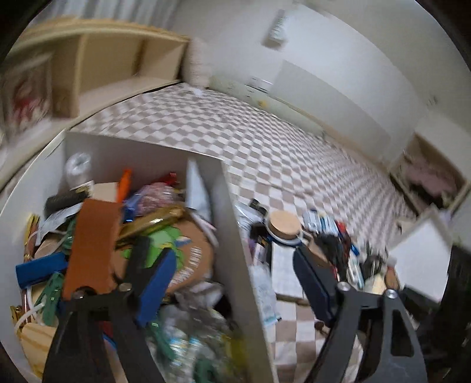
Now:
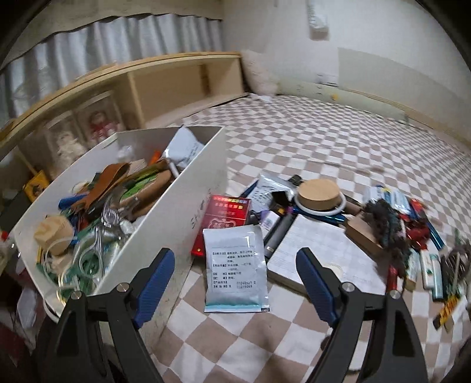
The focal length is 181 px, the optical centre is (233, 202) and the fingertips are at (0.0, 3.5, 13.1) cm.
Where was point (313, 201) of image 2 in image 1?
[284, 234]
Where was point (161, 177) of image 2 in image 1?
[198, 237]
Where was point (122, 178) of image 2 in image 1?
[120, 230]
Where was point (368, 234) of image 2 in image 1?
[322, 256]
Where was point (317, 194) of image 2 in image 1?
[287, 228]
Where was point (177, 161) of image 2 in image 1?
[199, 210]
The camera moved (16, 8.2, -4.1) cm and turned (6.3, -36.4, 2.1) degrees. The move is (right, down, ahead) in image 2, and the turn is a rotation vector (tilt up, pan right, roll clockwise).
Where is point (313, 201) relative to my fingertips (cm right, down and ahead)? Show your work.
In image 1: (284, 234)
Lens distortion: small
Corrected for the turn = (284, 234) rotated by (-6.3, 36.4, -2.1) degrees = (475, 275)
Disparity in x = 475 - 313 = 162 px
Pixels from centre = 475 - 233 = 242 px
Depth = (focal length * move right - pixels from centre * move ahead) / disparity = (181 * 16 - 242 * (-4.1)) / 162 = (2896 - (-992.2)) / 162 = 3888.2 / 162 = 24.0 cm
Right of the camera ≈ 11.3 cm
Down from the camera ≈ 0.0 cm
Offset = (right, down, depth) - fingertips = (11.3, 0.0, 24.0) - (0.0, 3.5, 13.1) = (11.3, -3.5, 10.9) cm
Between the fingers? no
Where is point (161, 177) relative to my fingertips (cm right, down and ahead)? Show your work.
In image 1: (198, 237)
Lens distortion: small
Corrected for the turn = (198, 237) rotated by (-6.3, 36.4, -2.1) degrees = (322, 262)
Disparity in x = 322 - 161 = 161 px
Pixels from centre = 322 - 233 = 89 px
Depth = (focal length * move right - pixels from centre * move ahead) / disparity = (181 * 16 - 89 * (-4.1)) / 161 = (2896 - (-364.9)) / 161 = 3260.9 / 161 = 20.3 cm
Right of the camera ≈ -8.5 cm
Down from the camera ≈ -2.9 cm
Offset = (right, down, depth) - fingertips = (-8.5, -2.9, 20.3) - (0.0, 3.5, 13.1) = (-8.5, -6.4, 7.2) cm
Between the fingers? no
